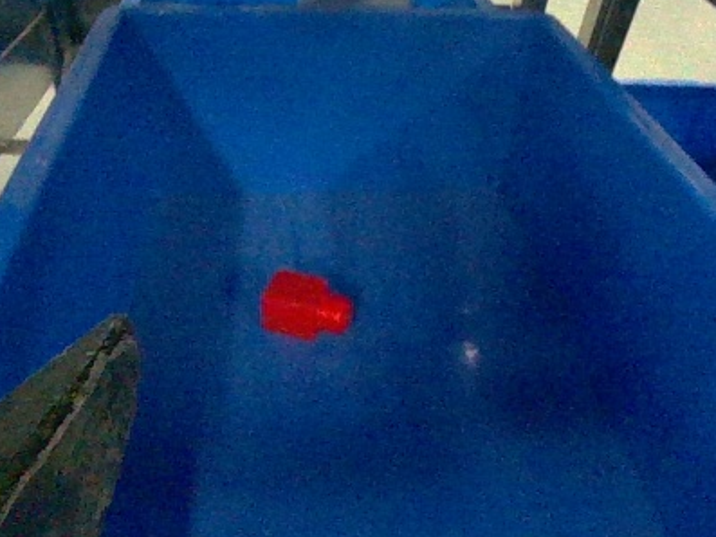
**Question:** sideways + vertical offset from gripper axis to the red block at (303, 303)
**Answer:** left: 2.4 in; down: 9.8 in

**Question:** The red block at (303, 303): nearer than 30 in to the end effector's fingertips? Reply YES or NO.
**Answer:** YES

